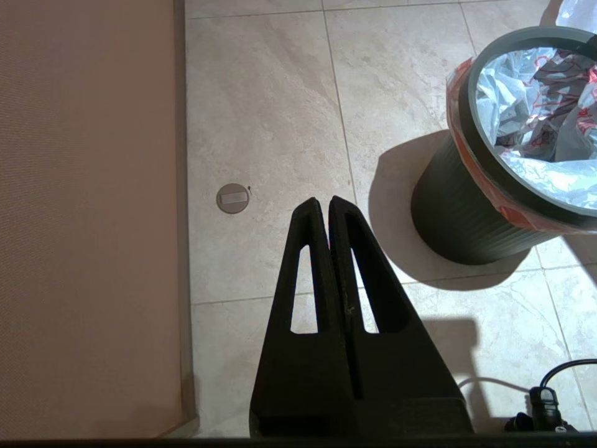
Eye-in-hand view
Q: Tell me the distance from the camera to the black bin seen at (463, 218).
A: 0.558 meters
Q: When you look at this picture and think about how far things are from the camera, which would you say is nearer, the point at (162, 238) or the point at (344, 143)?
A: The point at (162, 238)
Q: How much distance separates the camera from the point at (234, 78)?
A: 0.835 meters
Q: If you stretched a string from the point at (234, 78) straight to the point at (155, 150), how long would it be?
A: 0.348 meters
